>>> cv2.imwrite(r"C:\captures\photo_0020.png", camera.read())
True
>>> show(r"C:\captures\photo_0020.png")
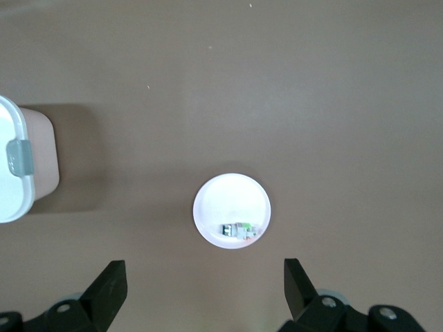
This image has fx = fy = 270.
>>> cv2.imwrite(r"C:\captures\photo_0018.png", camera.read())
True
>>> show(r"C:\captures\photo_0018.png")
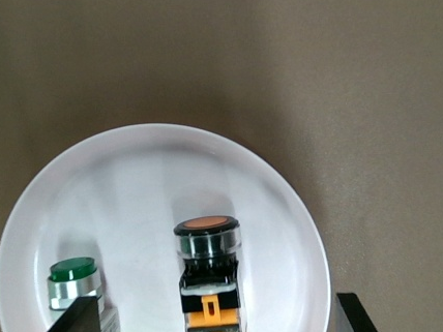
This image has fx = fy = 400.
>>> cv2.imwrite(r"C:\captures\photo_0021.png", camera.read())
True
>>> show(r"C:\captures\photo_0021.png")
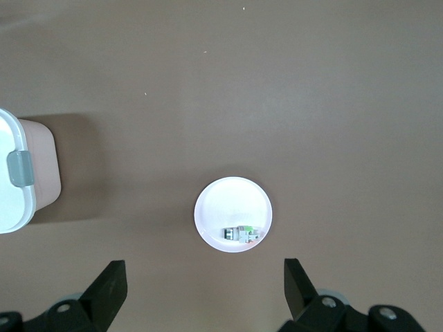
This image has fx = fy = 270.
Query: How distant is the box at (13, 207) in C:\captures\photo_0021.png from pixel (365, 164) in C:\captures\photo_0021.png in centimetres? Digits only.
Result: 74.6
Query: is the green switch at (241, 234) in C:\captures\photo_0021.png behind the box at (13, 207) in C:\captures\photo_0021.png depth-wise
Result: Yep
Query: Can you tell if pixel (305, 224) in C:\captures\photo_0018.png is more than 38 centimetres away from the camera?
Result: Nope
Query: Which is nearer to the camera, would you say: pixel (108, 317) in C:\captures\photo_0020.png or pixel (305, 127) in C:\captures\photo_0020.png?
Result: pixel (108, 317) in C:\captures\photo_0020.png
